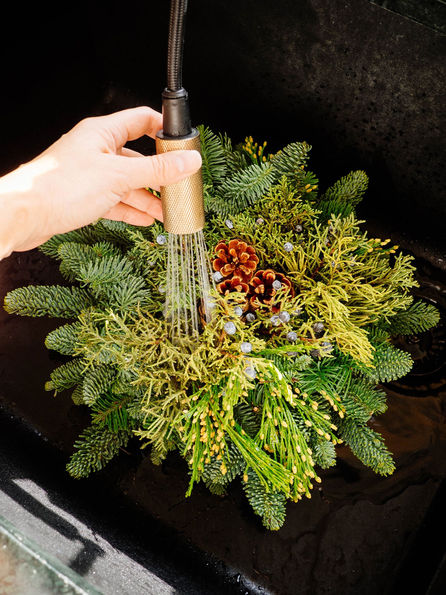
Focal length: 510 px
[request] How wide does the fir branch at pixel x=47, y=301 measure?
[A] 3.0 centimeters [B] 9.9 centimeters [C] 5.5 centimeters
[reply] [A]
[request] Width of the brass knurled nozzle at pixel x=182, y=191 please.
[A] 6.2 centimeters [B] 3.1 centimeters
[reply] [B]
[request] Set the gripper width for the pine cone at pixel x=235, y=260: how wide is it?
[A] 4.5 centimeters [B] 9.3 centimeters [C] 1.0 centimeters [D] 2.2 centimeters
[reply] [A]
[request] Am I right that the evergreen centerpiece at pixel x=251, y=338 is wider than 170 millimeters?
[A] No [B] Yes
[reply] [B]
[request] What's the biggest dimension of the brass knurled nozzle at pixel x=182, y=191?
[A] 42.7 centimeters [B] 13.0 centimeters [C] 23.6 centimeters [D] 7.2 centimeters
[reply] [D]
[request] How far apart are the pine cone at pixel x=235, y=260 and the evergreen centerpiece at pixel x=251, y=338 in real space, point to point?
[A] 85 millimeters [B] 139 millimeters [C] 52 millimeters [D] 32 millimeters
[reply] [A]
